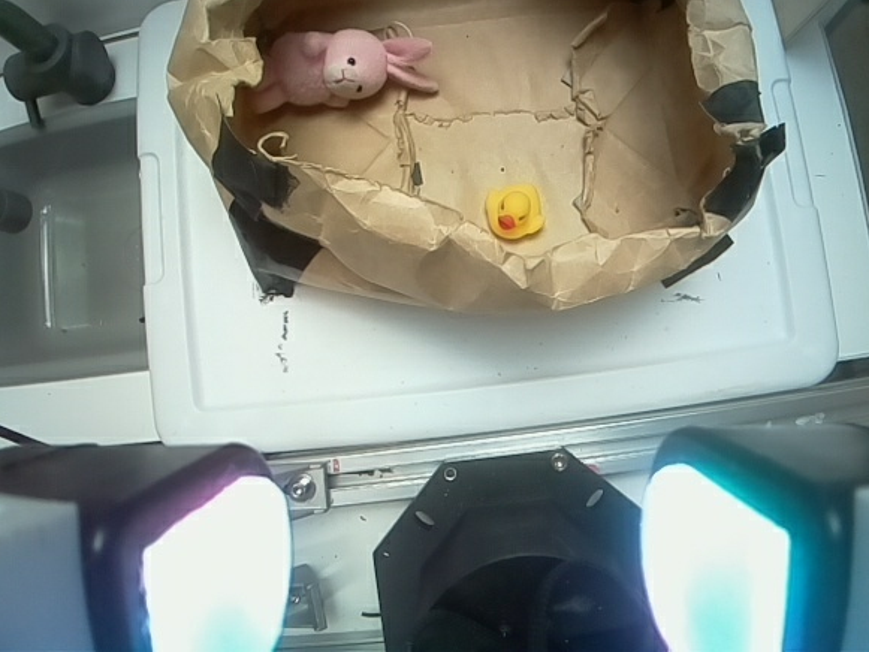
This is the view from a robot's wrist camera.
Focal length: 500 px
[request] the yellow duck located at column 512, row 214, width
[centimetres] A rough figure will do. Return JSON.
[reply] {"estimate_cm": 3}
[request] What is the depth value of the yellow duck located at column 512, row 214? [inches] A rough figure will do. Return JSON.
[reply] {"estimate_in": 11}
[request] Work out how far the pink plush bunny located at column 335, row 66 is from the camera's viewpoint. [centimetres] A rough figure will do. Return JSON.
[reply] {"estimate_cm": 27}
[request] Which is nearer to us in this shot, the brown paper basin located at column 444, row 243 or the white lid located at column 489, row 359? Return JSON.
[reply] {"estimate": "brown paper basin"}
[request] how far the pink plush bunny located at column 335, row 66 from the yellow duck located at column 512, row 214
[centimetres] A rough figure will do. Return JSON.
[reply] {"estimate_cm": 13}
